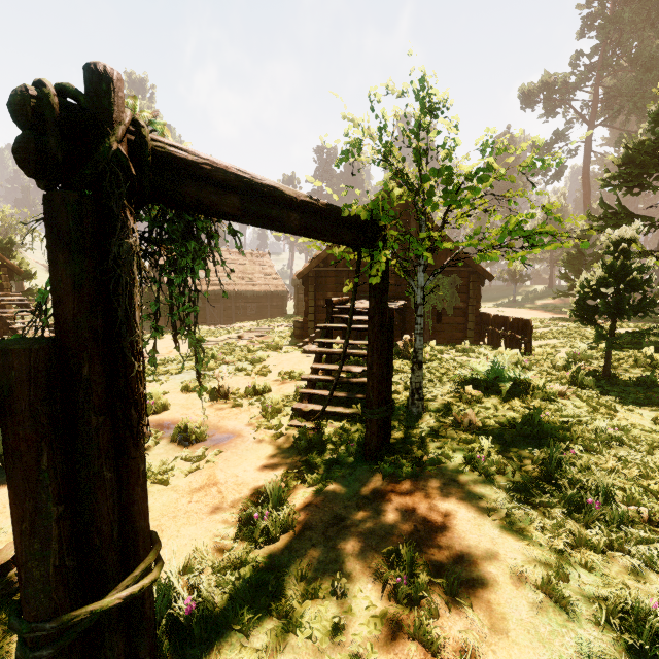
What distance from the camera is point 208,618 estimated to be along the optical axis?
2.65 m

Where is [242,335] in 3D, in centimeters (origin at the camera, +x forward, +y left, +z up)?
(1888, 498, -32)

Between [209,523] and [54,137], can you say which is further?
[209,523]

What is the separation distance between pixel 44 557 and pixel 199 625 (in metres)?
1.48

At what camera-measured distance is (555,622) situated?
7.82ft

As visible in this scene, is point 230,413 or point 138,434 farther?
point 230,413

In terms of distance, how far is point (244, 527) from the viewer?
11.8 feet

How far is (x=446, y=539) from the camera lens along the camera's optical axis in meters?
3.27

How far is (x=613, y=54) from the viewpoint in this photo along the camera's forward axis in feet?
107

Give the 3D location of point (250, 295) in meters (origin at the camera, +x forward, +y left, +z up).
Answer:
(33.56, 8.02, 3.51)

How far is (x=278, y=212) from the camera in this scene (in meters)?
2.95

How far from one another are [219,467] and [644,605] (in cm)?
467

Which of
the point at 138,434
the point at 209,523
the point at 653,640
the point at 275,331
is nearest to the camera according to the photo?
the point at 138,434

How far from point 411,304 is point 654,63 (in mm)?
32078

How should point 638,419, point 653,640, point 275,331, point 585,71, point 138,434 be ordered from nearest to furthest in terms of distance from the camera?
point 138,434 < point 653,640 < point 638,419 < point 275,331 < point 585,71

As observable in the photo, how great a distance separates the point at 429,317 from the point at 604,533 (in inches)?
523

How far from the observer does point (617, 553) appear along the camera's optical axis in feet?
9.61

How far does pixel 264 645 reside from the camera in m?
2.44

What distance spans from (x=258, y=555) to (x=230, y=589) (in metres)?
0.37

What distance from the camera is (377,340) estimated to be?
15.1 ft

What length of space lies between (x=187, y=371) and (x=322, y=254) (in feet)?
29.1

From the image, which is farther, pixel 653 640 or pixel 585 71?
pixel 585 71

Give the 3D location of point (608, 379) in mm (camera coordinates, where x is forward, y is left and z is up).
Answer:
(7953, -6723, -1205)
